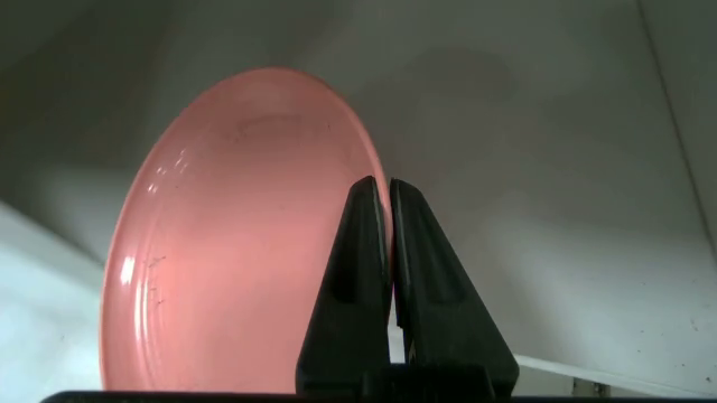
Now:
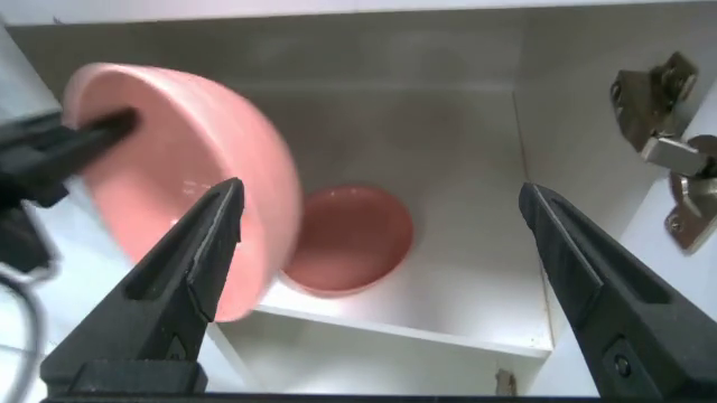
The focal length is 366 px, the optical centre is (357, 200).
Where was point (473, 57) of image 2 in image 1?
out of view
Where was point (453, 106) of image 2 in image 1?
out of view
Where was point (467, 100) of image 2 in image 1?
out of view
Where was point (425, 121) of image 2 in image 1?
out of view
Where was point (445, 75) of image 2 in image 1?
out of view
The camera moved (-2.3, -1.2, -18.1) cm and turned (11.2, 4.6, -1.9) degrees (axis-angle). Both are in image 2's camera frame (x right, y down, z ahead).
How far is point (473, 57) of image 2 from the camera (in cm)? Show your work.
In image 1: out of view, so can't triangulate
Estimated depth ≈ 65.7 cm
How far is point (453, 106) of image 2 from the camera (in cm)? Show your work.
In image 1: out of view, so can't triangulate
Estimated depth ≈ 67.6 cm
